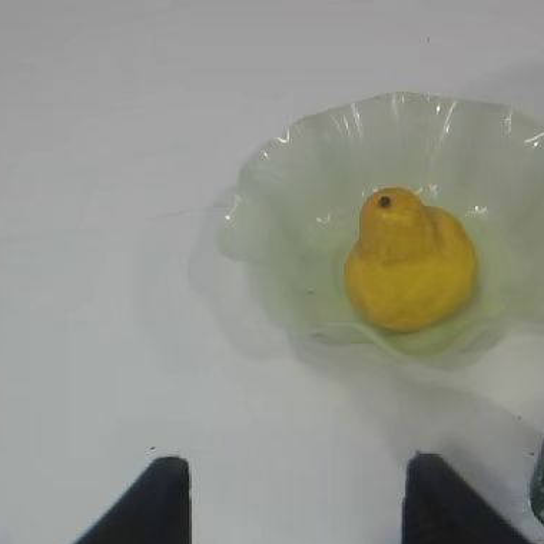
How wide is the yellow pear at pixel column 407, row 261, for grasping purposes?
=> About 6.9 centimeters across.
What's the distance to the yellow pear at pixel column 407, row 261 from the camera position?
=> Its depth is about 36.8 centimeters.
